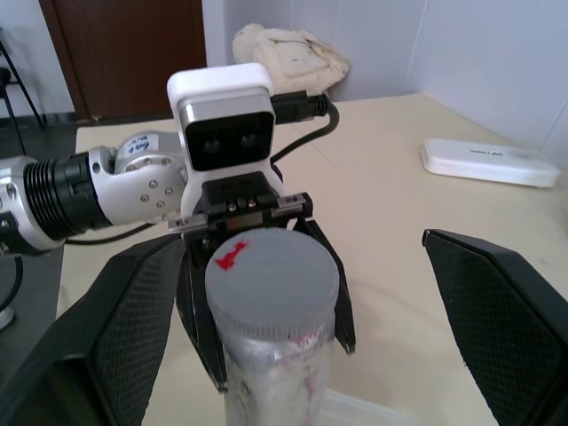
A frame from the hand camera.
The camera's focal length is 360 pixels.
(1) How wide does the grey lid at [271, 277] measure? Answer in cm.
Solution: My estimate is 4.6 centimetres.
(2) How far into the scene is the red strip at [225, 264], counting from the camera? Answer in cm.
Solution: Around 12.8 centimetres.
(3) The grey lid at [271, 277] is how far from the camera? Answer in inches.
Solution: Looks like 4.9 inches.
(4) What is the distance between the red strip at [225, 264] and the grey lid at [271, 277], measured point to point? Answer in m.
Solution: It's about 0.018 metres.
